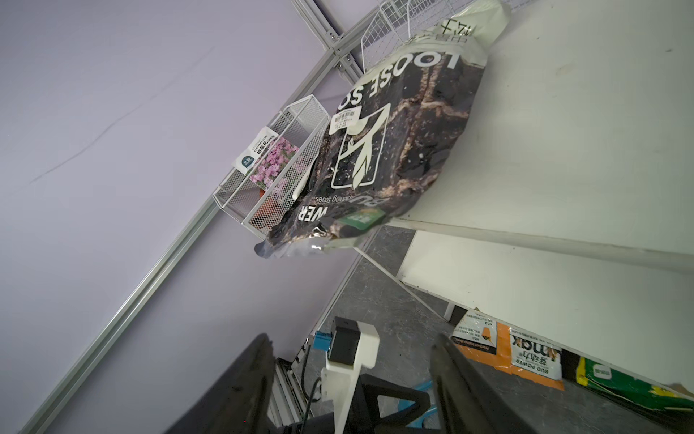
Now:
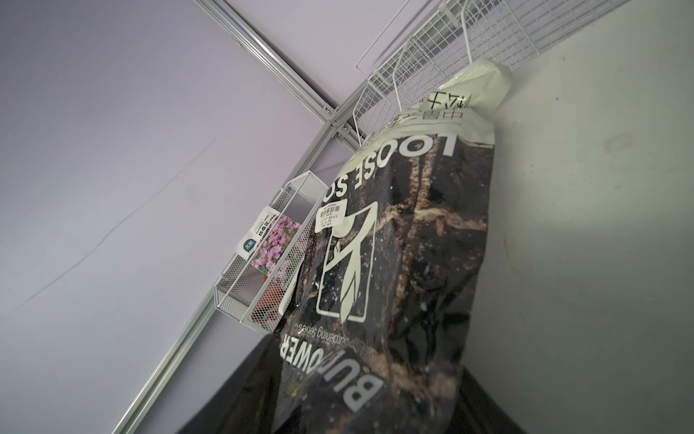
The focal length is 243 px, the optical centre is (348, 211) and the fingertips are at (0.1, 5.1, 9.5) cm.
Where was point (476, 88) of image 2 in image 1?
[481, 21]
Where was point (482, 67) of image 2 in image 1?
[489, 2]
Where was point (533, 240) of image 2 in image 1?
[495, 132]
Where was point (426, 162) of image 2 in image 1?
[434, 71]
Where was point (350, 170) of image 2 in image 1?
[366, 82]
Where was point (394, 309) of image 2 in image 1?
[402, 155]
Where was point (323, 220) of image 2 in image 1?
[338, 123]
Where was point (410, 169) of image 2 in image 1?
[421, 75]
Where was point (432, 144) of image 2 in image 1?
[440, 59]
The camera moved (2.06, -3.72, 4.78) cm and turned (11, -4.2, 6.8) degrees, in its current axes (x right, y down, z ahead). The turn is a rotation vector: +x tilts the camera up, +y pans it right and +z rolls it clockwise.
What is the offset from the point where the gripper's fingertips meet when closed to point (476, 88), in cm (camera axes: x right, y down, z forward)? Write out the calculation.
Same point in image 1: (481, 21)
Lens distortion: small, but non-square pixels can throw off triangulation
Depth by eye ≈ 14.6 cm
Right of the camera ≈ 7.7 cm
Down from the camera ≈ -6.9 cm
From the fingertips = (right, down, depth) - fingertips = (7.7, -6.9, 14.6) - (0.1, 5.1, 9.5) = (7.6, -12.0, 5.1) cm
Between the fingers? no
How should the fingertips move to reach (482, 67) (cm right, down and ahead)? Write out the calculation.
Same point in image 1: (489, 2)
Lens distortion: small, but non-square pixels can throw off triangulation
Depth by eye ≈ 14.8 cm
Right of the camera ≈ 8.2 cm
Down from the camera ≈ -8.2 cm
From the fingertips = (right, down, depth) - fingertips = (8.2, -8.2, 14.8) - (0.1, 5.1, 9.5) = (8.1, -13.3, 5.3) cm
Between the fingers? no
